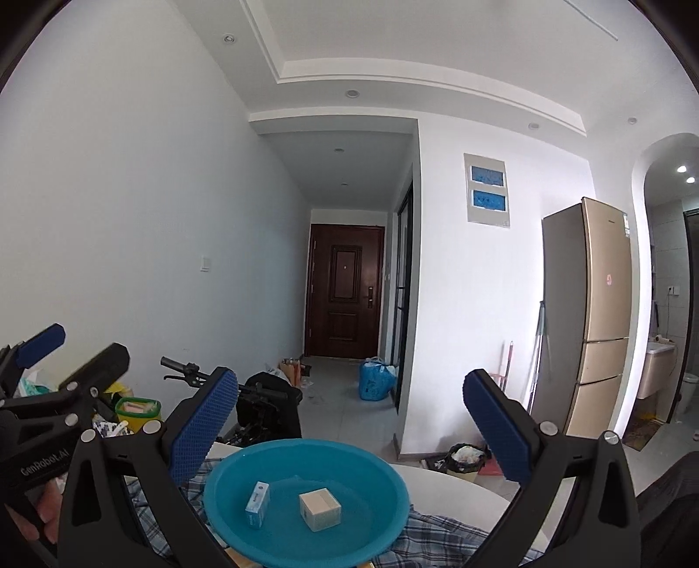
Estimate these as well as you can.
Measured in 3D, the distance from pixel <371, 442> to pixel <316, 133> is 255.2 centimetres.
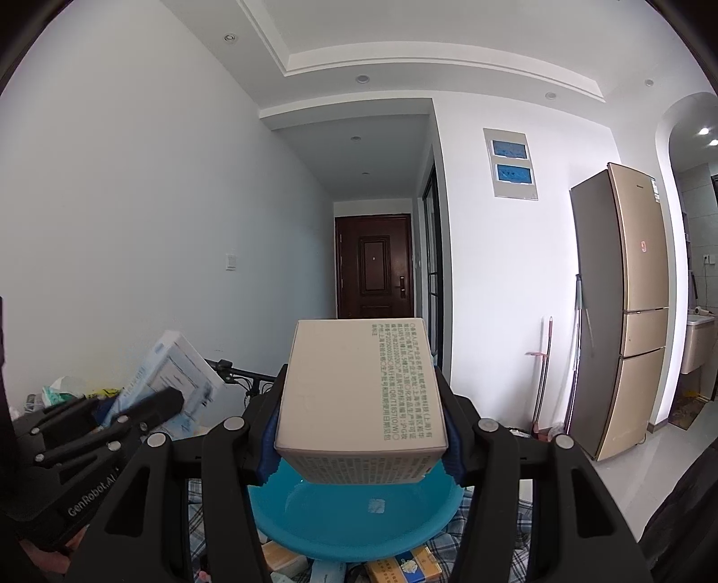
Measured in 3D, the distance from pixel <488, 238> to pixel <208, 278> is 157.6 centimetres.
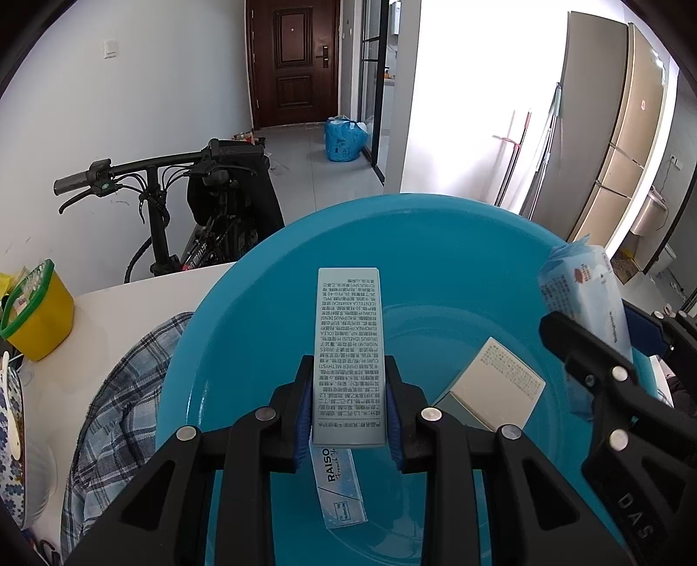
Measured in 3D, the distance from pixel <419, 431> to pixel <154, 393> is 21.7 centimetres.
